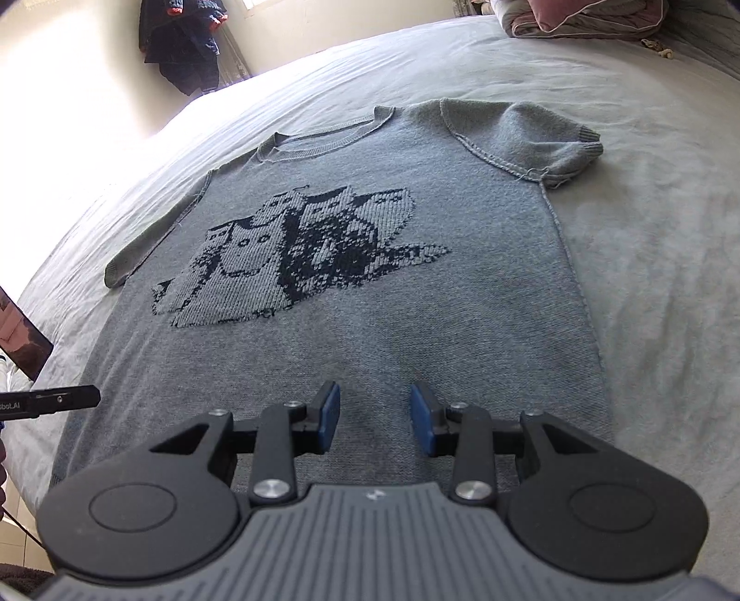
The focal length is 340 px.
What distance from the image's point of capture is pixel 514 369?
0.157 metres

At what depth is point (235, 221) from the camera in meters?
0.338

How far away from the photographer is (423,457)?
0.136 metres

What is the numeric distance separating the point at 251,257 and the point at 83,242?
70.9cm

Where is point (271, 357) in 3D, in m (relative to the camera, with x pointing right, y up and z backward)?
(-0.065, -0.032, -0.210)

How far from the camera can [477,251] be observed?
0.211 m

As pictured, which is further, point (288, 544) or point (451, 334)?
point (451, 334)

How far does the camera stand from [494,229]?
8.58 inches

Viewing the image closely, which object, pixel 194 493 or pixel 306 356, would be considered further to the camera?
pixel 306 356

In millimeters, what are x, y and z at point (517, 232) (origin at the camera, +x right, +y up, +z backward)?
(96, 49, -210)

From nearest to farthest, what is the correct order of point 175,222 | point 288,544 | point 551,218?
1. point 288,544
2. point 551,218
3. point 175,222

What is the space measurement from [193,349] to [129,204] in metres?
0.621

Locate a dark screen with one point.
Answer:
(23, 342)

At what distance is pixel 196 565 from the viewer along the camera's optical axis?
0.035m

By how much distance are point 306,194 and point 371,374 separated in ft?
0.735

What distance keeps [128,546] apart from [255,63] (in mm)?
2888

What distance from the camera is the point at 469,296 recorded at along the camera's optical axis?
190 millimetres

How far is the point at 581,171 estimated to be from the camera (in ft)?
0.743
